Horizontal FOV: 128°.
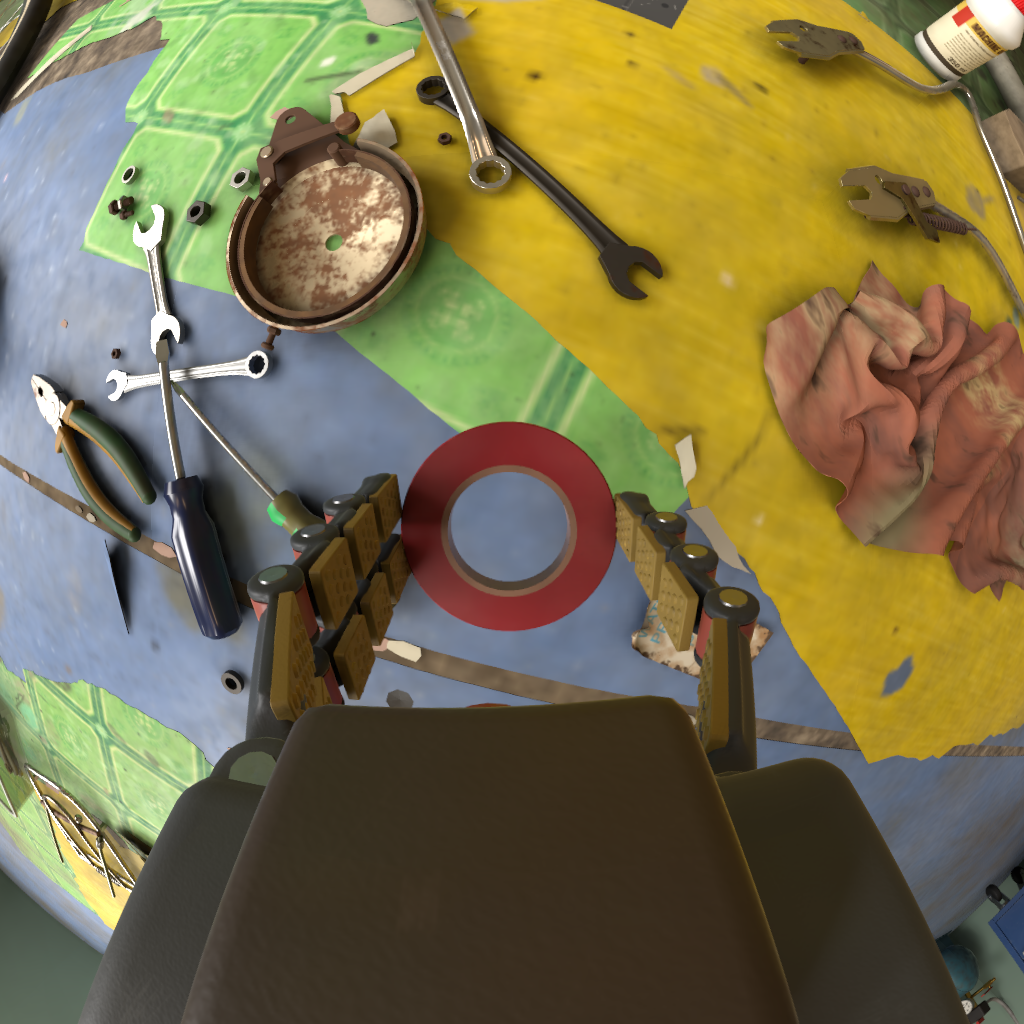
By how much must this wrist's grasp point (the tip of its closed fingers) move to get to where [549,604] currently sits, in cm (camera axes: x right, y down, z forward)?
(1.7, 2.9, 1.6)

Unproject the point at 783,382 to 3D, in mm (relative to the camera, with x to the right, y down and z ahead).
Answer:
(151, -72, 218)

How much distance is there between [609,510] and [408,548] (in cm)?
8.1

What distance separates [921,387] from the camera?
0.220m

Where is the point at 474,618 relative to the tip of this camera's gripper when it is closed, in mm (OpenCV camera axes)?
(-14, 35, 18)

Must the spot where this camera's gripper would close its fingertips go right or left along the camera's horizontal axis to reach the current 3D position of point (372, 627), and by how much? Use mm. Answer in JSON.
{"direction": "left", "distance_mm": 44}

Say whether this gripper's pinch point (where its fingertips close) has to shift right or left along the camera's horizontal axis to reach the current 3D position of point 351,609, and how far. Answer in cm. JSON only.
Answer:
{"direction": "left", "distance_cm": 4.8}

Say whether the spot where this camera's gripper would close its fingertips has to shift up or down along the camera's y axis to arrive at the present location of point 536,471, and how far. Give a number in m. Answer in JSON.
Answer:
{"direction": "up", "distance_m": 0.024}

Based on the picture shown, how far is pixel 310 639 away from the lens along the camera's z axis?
104 mm

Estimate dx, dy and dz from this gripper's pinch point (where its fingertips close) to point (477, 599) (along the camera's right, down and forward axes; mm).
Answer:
(-13, 27, 16)

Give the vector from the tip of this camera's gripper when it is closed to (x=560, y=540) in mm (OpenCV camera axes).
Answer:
(28, 6, 80)

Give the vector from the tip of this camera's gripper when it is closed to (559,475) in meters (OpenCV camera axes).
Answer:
(0.019, -0.023, 0.005)

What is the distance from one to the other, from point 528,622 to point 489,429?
8.0 cm

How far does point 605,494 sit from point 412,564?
0.268 feet

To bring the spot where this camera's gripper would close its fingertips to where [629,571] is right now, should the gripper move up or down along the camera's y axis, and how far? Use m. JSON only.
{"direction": "down", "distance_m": 0.025}

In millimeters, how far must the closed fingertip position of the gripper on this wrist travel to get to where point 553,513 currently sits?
81

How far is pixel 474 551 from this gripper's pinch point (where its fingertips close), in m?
0.085

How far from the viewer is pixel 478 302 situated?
221mm

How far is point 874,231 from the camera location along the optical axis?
0.664ft

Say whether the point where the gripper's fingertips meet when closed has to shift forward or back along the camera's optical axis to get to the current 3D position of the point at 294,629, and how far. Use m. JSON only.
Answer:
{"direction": "back", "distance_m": 0.083}
